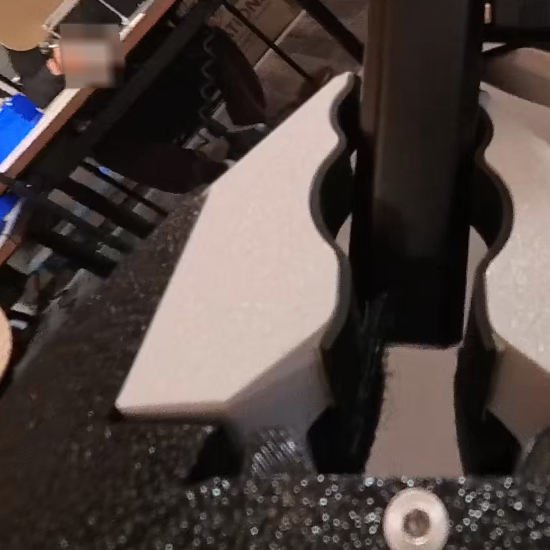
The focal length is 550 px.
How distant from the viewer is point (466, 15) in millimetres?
92

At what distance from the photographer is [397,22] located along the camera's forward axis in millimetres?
96

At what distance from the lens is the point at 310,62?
3.048 metres

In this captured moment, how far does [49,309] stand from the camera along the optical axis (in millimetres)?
4116

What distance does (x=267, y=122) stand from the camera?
229.1 cm
